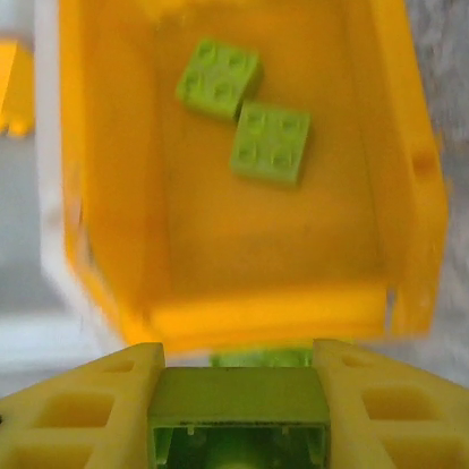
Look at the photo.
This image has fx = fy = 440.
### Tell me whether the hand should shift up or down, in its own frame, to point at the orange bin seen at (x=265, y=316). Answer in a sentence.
To aim directly at the orange bin seen at (x=265, y=316), the end effector must shift, in its own frame, down.

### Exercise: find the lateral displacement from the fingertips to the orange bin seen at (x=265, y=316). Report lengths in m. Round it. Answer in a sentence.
With respect to the gripper tips, the lateral displacement of the orange bin seen at (x=265, y=316) is 0.01 m right.

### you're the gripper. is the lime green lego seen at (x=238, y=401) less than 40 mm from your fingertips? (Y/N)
Y.

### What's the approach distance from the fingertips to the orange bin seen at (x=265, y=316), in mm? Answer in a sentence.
The approach depth from the fingertips to the orange bin seen at (x=265, y=316) is about 63 mm.

